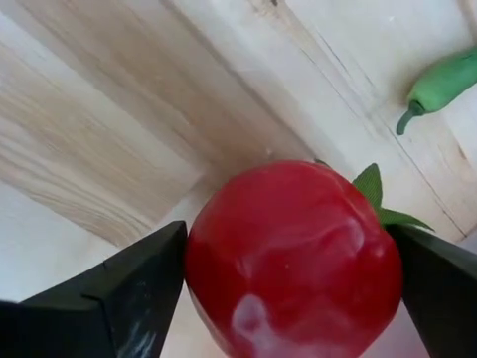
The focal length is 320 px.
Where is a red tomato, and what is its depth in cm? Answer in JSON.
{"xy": [295, 269], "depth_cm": 7.7}
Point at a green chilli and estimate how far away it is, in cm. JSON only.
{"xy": [458, 71], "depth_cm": 12.5}
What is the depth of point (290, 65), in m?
0.113
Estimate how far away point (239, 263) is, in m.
0.079
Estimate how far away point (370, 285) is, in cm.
8.1
